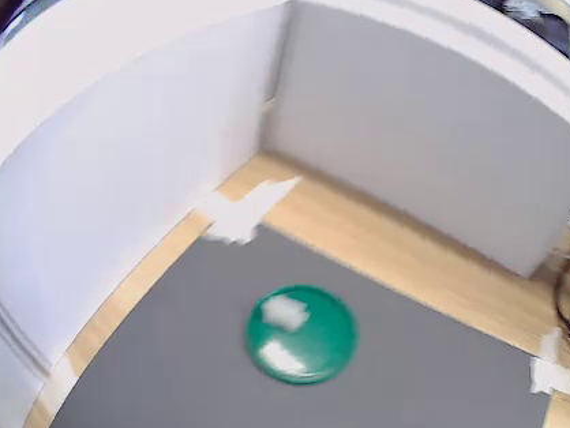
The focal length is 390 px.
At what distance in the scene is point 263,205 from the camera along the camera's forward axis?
39.4 centimetres

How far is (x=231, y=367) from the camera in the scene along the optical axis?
0.270 meters

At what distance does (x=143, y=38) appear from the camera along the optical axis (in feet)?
0.669

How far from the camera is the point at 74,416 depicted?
0.677ft

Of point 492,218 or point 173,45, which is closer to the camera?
point 173,45

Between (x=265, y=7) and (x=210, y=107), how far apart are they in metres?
0.108

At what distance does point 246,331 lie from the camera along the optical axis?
29.4cm

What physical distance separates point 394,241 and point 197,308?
7.97 inches

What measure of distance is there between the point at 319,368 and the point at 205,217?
0.606 feet

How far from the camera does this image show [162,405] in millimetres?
238

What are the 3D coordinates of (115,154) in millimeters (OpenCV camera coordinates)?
(-121, -43, 239)

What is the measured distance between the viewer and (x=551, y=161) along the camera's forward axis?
0.262m

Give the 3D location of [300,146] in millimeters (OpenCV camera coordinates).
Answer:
(17, -76, 431)

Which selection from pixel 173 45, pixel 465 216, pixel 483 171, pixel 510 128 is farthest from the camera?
pixel 465 216

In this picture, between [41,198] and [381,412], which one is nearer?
[41,198]

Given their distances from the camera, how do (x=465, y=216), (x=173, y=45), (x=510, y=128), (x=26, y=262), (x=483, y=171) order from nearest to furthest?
(x=26, y=262) → (x=173, y=45) → (x=510, y=128) → (x=483, y=171) → (x=465, y=216)

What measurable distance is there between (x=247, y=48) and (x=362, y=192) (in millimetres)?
207

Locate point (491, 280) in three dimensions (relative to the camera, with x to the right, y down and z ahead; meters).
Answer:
(0.214, 0.067, 0.351)

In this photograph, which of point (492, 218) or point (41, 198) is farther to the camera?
point (492, 218)

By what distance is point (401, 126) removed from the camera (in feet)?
1.130

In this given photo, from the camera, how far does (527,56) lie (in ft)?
0.814

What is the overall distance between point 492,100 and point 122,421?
40.3 centimetres

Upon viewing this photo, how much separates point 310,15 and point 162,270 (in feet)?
0.905
